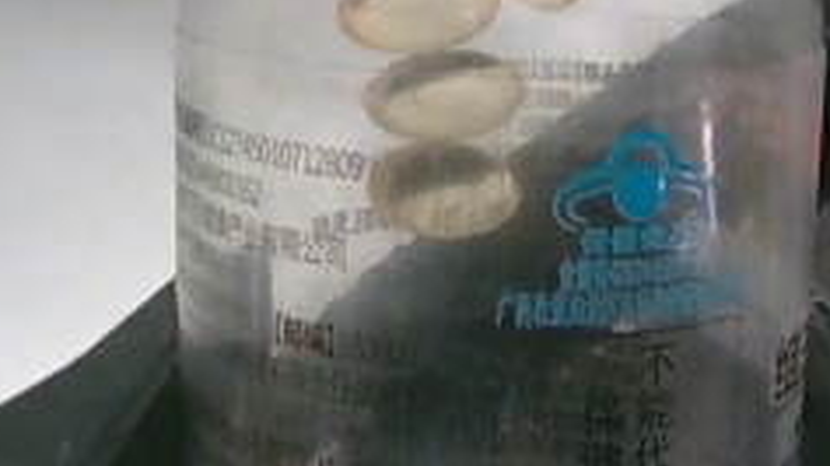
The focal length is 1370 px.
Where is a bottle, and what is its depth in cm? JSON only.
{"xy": [495, 40], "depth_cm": 8.8}
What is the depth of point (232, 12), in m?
0.10
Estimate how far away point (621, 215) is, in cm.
9.0
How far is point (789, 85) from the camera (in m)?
0.10
